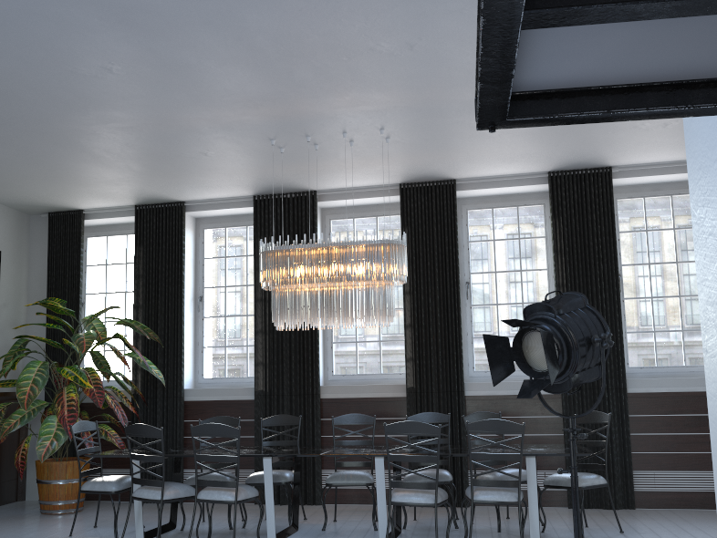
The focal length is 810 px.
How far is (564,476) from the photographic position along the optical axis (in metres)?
6.44

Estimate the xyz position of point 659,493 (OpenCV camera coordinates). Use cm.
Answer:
(282, 211, 763)

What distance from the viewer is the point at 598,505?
7.71 metres

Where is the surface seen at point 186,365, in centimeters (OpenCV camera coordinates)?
(-193, 108, 907)

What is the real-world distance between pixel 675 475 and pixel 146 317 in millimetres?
5699

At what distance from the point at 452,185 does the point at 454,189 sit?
0.08m

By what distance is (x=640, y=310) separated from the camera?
27.0ft

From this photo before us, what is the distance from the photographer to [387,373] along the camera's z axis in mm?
8727

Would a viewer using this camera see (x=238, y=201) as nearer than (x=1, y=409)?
No

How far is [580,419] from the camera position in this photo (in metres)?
6.87

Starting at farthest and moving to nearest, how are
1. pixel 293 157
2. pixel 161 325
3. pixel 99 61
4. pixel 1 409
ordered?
pixel 161 325, pixel 1 409, pixel 293 157, pixel 99 61

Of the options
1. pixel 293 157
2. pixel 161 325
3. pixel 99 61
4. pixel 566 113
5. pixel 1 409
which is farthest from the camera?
pixel 161 325

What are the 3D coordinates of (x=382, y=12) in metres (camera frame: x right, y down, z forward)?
(0.14, -1.46, 4.60)

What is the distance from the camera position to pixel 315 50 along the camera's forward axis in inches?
201

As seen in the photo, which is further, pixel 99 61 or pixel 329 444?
pixel 329 444

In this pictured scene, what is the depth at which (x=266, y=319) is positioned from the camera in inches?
342

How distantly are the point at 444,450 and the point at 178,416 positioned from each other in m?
3.66

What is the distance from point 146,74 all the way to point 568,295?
3424 millimetres

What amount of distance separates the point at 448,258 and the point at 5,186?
4615mm

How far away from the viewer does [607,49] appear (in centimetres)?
192

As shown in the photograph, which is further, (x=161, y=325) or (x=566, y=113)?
(x=161, y=325)

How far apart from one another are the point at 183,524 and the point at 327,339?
2.67m

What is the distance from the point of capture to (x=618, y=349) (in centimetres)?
783
